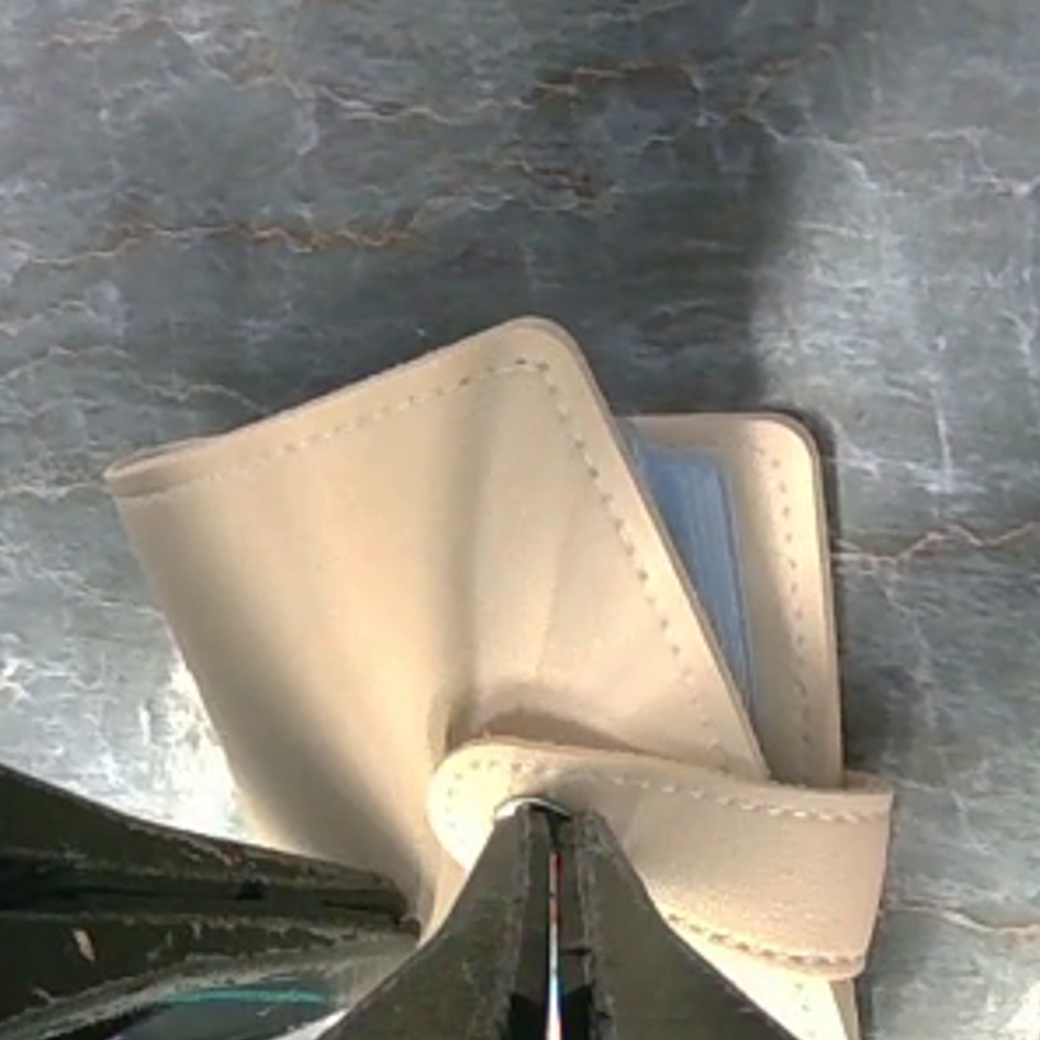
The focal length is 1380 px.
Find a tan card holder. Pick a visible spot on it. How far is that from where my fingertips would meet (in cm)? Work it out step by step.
Where the fingertips would meet: at (552, 843), depth ~ 14.9 cm
Tan card holder: at (418, 579), depth ~ 14.6 cm
Ahead = object depth - fingertip depth = 14.6 - 14.9 = -0.3 cm
Right of the fingertips ~ -1.4 cm
Down from the fingertips ~ -2.8 cm
Straight-line distance = sqrt(ahead**2 + right**2 + down**2) = sqrt((-0.3)**2 + (-1.4)**2 + (-2.8)**2) = 3.1 cm
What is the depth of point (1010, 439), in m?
0.132
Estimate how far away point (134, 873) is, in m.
0.137
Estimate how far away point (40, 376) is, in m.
0.178
